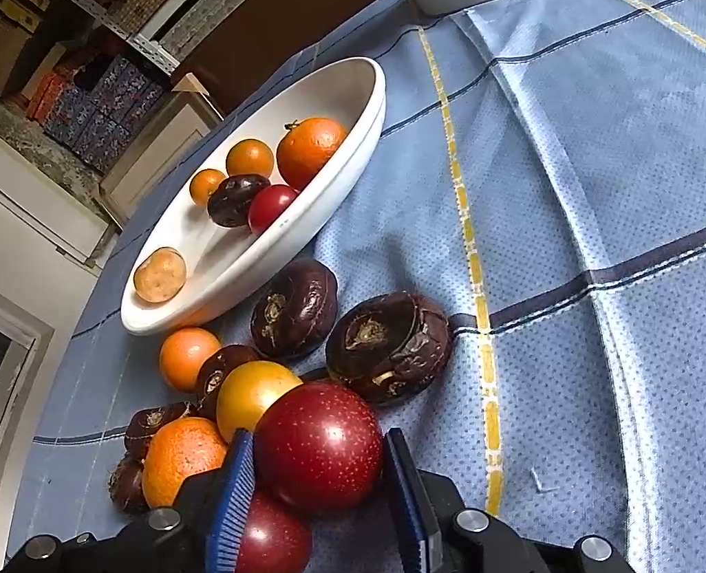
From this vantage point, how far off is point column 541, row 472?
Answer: 9.5 centimeters.
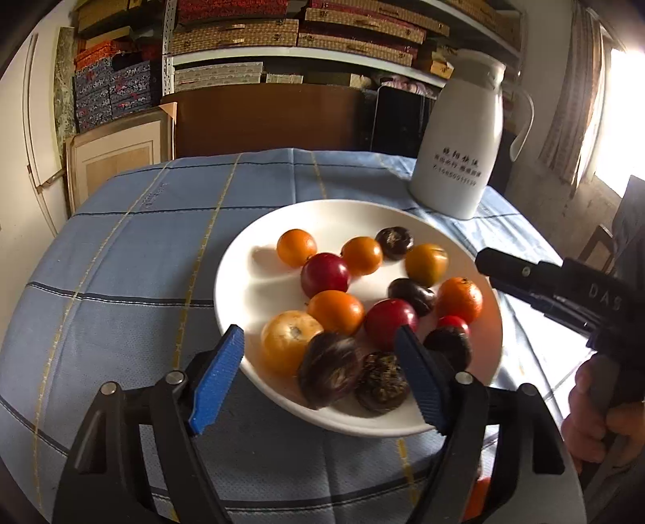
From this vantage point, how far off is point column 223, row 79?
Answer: 78.6 centimeters.
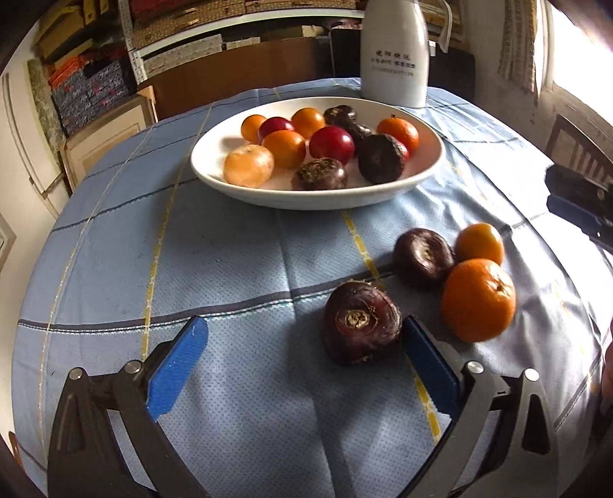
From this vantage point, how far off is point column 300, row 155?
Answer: 19.2 centimeters.
